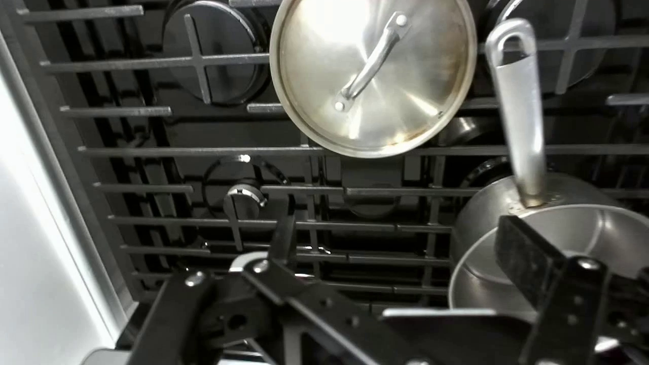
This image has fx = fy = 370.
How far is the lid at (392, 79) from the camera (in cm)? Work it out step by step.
Real span: about 19.1 cm
Endpoints: (273, 79), (472, 79)
Span in pixels = 472 - 273 = 199 px
Distance from the camera = focal length * real span / span in pixels = 370 * 19.1 / 199 = 35.5 cm
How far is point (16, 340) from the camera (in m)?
0.480
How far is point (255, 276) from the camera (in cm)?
11.0
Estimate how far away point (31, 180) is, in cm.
47.4
